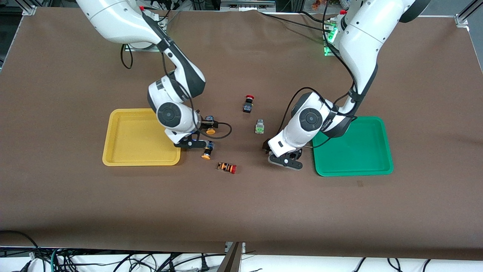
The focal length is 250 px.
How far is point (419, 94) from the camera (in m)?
1.174
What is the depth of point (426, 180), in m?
1.042
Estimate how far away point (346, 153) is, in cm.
108.0
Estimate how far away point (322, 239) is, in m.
0.971
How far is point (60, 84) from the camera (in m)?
1.197
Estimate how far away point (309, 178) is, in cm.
104.6
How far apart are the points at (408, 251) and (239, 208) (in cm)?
68.0
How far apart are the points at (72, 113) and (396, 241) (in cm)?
150.1
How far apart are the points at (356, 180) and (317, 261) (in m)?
0.365
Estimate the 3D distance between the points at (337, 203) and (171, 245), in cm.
69.0
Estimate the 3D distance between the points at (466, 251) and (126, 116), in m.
1.523
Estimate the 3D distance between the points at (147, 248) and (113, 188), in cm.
28.6
